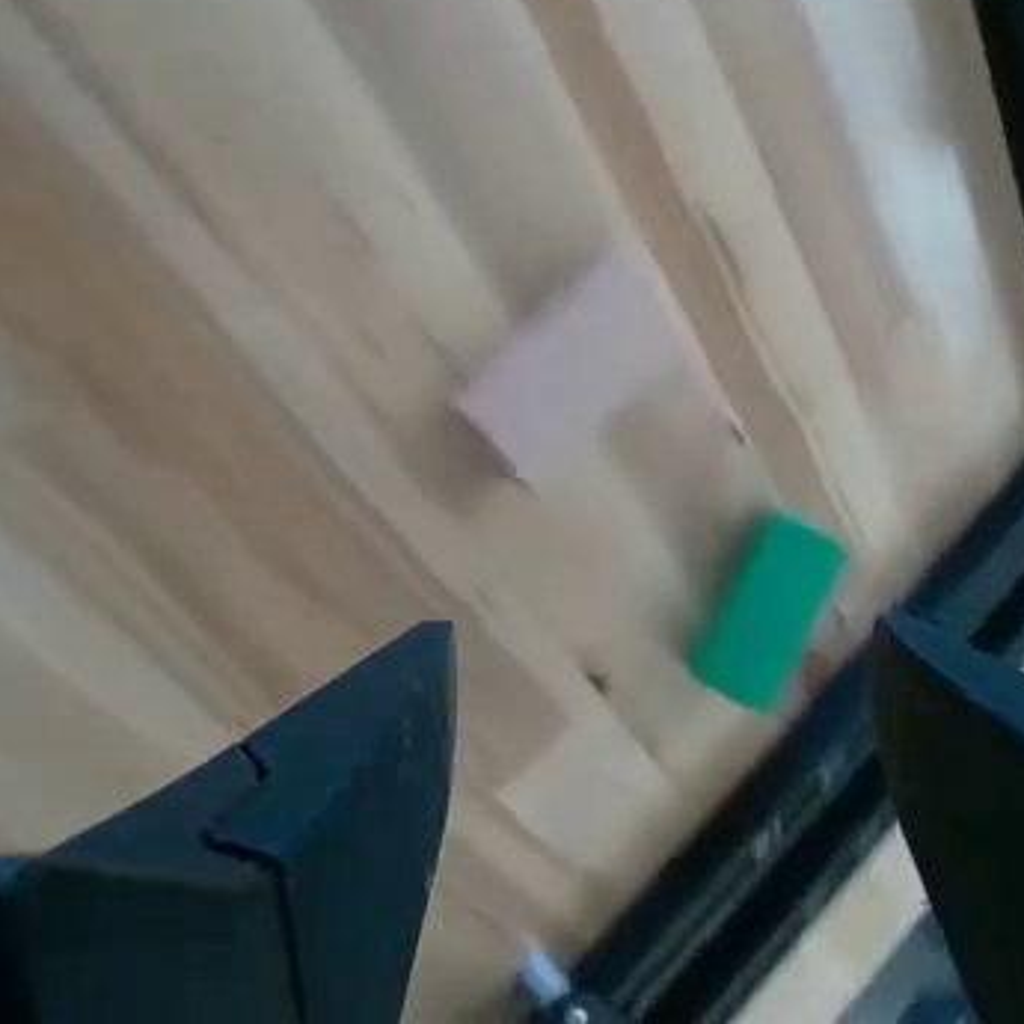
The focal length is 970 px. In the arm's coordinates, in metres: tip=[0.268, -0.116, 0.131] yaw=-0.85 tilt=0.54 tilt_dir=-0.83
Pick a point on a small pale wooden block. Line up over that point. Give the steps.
Small pale wooden block: at (595, 351)
Where the gripper would land: (301, 387)
Gap right in the picture ≈ 0.084 m
Gap up in the picture ≈ -0.001 m
Picture right, in the arm's axes = (cos(yaw), sin(yaw)) = (cos(-0.85), sin(-0.85)) = (0.660, -0.751)
Picture up, in the arm's axes = (-sin(yaw), cos(yaw)) = (0.751, 0.660)
Move = gap right × picture right + gap up × picture up = 0.084 × (0.660, -0.751) + (-0.001) × (0.751, 0.660) = (0.055, -0.064) m
Target = tip + move = (0.268, -0.116) + (0.055, -0.064) = (0.323, -0.180) m
Distance to move = √(0.055² + (-0.064)²) = 0.084 m
Lined up before moving (within 0.02 m)? 0.084 ≥ 0.02, so no
